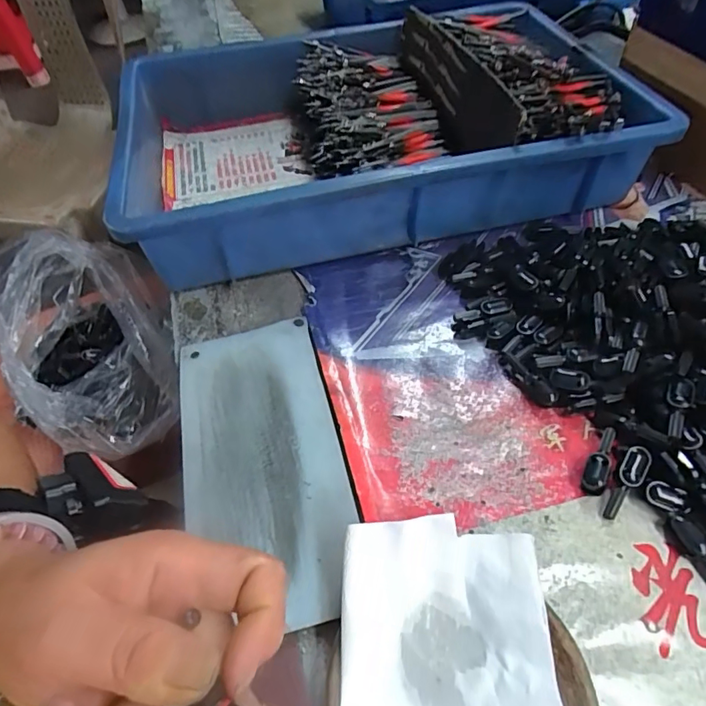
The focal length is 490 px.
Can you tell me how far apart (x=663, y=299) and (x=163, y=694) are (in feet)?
1.075

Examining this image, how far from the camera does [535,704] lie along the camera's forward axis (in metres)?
0.204

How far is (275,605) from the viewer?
0.173 meters

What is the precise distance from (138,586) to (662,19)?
550 mm

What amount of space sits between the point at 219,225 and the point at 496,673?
309mm

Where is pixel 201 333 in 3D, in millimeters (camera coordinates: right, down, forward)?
(-114, -15, 365)

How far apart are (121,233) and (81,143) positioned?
3.356 ft

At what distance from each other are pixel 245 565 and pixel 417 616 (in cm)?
9.8

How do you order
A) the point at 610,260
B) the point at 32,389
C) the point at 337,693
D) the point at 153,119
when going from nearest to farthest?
the point at 337,693
the point at 610,260
the point at 32,389
the point at 153,119

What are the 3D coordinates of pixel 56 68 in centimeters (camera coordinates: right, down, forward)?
(-67.4, -64.6, 110.0)

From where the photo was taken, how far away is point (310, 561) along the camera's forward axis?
0.256m

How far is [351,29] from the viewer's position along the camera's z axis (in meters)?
0.524

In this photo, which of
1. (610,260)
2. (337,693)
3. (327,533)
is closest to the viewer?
(337,693)

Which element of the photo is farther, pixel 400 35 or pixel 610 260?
pixel 400 35

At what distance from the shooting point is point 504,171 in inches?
14.32

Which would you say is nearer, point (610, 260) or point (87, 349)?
point (610, 260)

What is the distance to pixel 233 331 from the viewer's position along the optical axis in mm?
363

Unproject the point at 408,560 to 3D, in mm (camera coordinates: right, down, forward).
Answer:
(27, 101, 237)

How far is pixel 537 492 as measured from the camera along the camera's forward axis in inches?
11.03

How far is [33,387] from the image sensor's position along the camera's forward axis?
1.461ft

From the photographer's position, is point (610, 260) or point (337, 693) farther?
point (610, 260)

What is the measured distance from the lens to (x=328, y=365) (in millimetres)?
334

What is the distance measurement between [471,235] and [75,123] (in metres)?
1.136
